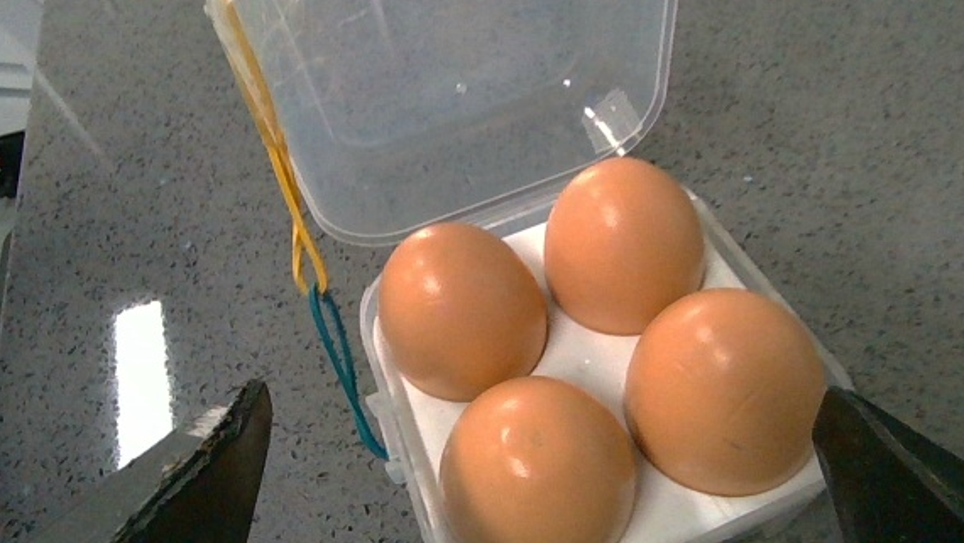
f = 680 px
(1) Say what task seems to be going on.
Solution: packing or unpacking eggs
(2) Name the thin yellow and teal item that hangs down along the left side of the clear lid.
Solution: linked rubber bands
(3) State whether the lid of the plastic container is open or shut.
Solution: The lid is open.
(4) By how much should the gripper move forward to bring its tips level with the plain brown egg at (536, 476)?
Solution: Around 1.6 centimeters forward.
